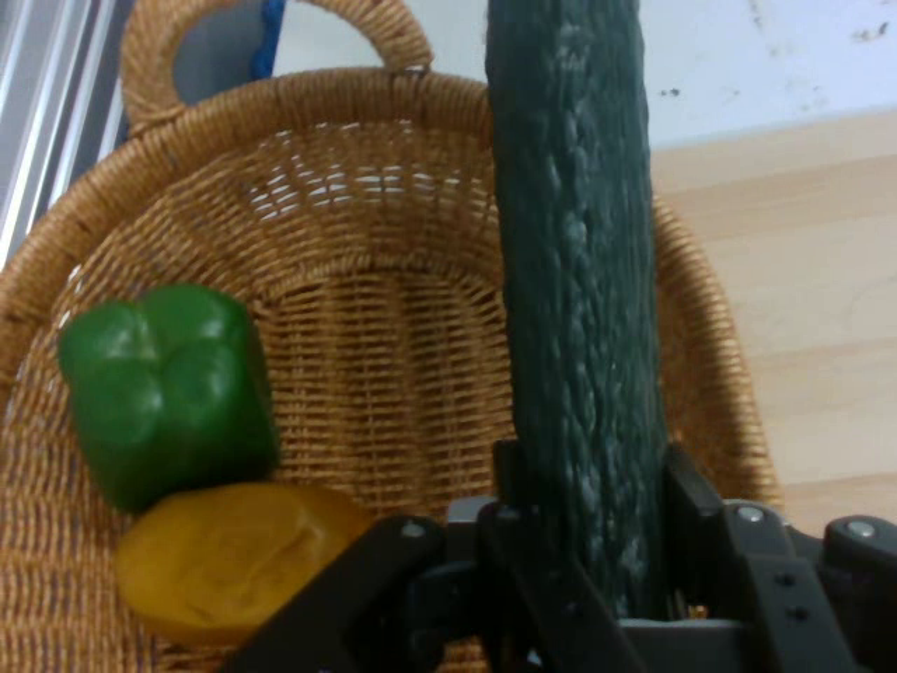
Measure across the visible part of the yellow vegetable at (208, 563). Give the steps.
True size ≈ 6.3 cm
Edges: (144, 623), (296, 484)
Size in the image = √((296 - 144)² + (623 - 484)²) = 206 px
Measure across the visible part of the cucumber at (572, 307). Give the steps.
True size ≈ 2.8 cm
Edges: (508, 313), (654, 301)
Size in the image = √((654 - 508)² + (313 - 301)²) = 146 px
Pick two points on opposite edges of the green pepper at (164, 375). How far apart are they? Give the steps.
True size ≈ 6.6 cm
Edges: (143, 296), (195, 488)
Size in the image = √((195 - 143)² + (488 - 296)²) = 199 px
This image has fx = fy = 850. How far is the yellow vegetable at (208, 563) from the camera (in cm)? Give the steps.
Distance = focal length · true size / size in the image = 850 · 6.3 / 206 = 26.0 cm
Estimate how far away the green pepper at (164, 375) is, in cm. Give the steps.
Distance = focal length · true size / size in the image = 850 · 6.6 / 199 = 28.2 cm
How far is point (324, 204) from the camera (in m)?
0.341
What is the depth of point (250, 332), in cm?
29.2
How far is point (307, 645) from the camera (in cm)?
10.2
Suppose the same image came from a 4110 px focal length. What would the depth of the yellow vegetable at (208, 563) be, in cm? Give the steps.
Distance = focal length · true size / size in the image = 4110 · 6.3 / 206 = 125.7 cm
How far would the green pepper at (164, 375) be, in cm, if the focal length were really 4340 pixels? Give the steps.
Distance = focal length · true size / size in the image = 4340 · 6.6 / 199 = 143.9 cm
